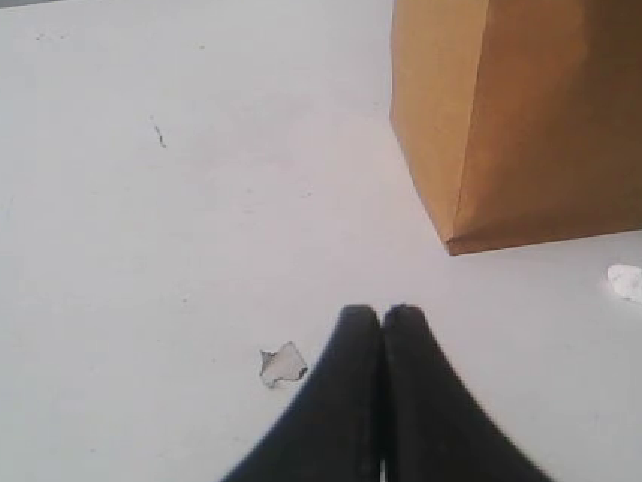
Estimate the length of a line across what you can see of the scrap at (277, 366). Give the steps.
True span ≈ 2.0 cm
Opposite edges: (260, 373), (302, 358)
Span in the image = √((302 - 260)² + (373 - 358)²) = 45 px
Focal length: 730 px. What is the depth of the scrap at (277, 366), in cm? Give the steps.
Depth = focal length · true span / span in the image = 730 · 2.0 / 45 = 32.4 cm
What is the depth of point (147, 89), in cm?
54.0
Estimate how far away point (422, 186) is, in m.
0.431
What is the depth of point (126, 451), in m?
0.294
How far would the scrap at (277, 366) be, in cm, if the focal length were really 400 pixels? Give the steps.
Depth = focal length · true span / span in the image = 400 · 2.0 / 45 = 17.8 cm
